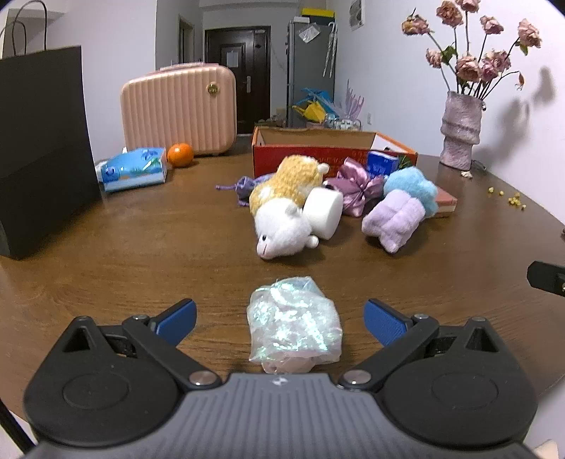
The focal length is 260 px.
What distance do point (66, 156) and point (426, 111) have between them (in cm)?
147.1

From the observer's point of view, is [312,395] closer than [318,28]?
Yes

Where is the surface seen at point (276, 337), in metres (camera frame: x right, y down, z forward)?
(-0.003, 0.059, 0.146)

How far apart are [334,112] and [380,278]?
2489 millimetres

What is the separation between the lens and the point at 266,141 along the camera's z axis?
0.656 metres

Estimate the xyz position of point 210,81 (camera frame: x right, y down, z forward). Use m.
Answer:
(-0.169, -0.372, 0.540)

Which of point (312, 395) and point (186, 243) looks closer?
point (312, 395)

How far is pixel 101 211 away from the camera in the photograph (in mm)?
392

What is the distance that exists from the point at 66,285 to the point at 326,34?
337.1 centimetres

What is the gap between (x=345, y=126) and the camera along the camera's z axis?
1.967 meters

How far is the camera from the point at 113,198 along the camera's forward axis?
43.8cm

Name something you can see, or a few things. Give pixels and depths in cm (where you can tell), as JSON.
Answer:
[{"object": "white foam cylinder", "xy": [323, 212], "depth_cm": 29.0}, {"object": "lilac rolled towel", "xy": [394, 219], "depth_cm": 27.9}, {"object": "black paper bag", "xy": [42, 148]}, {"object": "tissue pack", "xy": [134, 170], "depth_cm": 45.0}, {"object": "red cardboard box", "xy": [318, 148], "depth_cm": 45.4}, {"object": "white-and-yellow plush toy", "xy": [283, 212], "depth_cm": 26.8}]

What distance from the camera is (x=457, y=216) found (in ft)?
1.293

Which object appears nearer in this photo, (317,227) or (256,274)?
(256,274)

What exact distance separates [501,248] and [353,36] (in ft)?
8.282

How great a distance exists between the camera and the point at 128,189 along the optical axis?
473 millimetres

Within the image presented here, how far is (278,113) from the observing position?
4.522m

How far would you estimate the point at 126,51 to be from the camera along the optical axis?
1944mm
